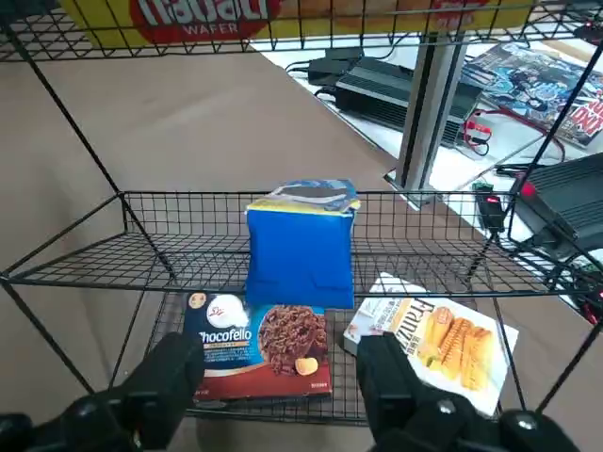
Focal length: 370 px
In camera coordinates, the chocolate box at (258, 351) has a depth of 37 centimeters.
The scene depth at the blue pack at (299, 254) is 19 centimeters.
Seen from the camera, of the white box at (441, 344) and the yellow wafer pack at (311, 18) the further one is the white box.
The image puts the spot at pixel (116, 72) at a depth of 88 centimeters.
